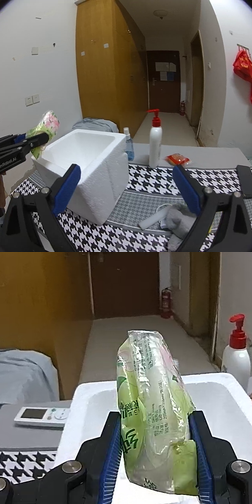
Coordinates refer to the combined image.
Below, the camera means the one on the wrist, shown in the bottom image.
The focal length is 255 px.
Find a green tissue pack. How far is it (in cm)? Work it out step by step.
Pixel: (153, 416)
Edge pixels: (121, 414), (192, 411)
Size in the image = sqrt((192 - 121)^2 + (414 - 411)^2) = 71 px
True size: about 3.1 cm
Depth = focal length * true size / size in the image = 255 * 3.1 / 71 = 11.1 cm
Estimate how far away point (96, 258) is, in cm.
352.5
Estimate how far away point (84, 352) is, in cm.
259.3
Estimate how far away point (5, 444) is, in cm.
38.3
